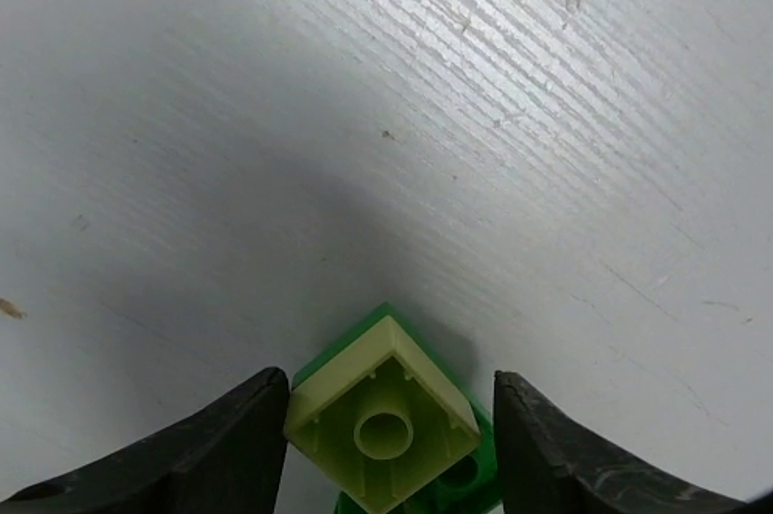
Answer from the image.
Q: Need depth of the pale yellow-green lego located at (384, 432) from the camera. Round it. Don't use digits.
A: fourteen centimetres
